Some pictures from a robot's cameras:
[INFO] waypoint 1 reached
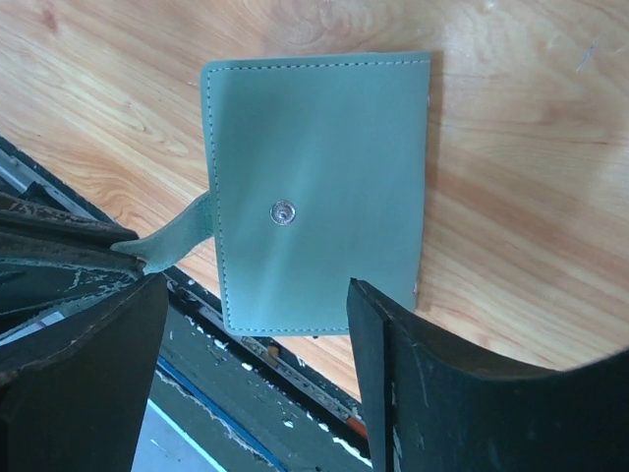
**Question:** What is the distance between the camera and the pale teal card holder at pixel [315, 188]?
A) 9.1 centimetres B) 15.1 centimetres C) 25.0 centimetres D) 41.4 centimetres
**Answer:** B

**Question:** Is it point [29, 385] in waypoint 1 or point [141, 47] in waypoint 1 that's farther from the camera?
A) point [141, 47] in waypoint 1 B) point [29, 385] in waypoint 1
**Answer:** A

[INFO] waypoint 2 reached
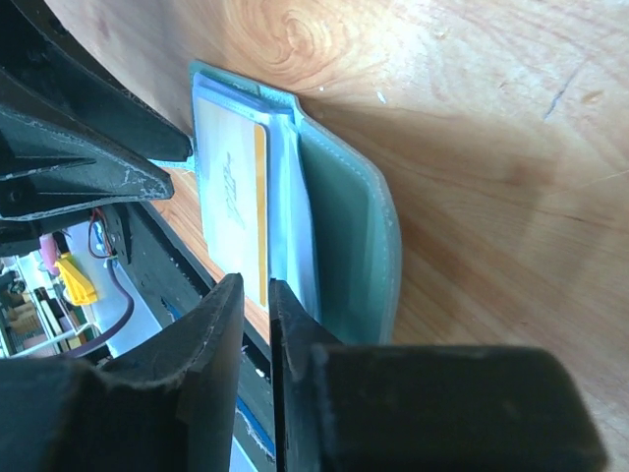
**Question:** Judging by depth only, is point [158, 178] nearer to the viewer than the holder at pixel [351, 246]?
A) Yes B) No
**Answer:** B

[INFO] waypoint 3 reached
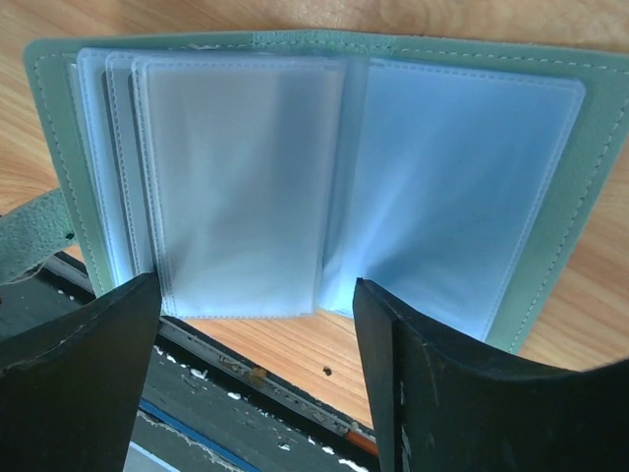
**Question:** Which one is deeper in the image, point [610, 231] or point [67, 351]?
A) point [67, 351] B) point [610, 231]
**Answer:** B

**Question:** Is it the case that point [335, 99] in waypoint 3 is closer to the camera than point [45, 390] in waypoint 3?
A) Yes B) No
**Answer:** B

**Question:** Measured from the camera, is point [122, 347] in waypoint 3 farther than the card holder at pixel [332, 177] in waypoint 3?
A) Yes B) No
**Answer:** B

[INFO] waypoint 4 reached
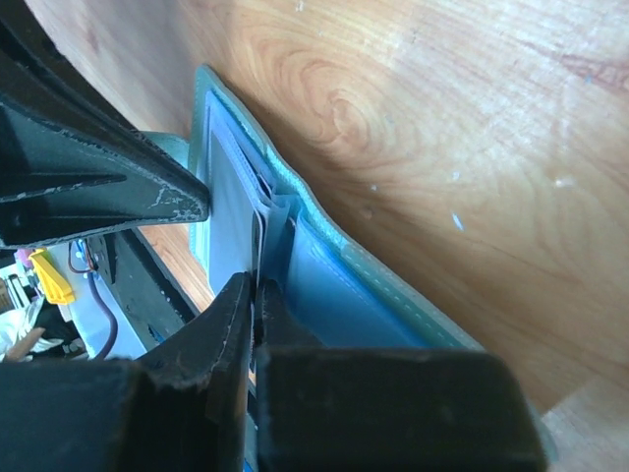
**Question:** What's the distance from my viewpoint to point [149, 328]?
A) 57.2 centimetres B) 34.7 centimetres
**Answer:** B

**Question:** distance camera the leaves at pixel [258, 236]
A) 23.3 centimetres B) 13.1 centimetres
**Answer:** B

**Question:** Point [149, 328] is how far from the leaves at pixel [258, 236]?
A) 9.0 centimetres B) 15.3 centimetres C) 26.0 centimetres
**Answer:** C

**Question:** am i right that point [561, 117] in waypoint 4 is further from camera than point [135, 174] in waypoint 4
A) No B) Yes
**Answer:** A

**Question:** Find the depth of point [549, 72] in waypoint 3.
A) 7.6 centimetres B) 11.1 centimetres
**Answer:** B

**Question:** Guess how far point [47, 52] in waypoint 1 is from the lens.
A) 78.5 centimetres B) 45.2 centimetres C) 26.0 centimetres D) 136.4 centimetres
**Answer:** C

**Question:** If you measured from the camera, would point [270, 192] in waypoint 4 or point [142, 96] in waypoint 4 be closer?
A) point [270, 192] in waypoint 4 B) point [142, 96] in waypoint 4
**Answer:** A

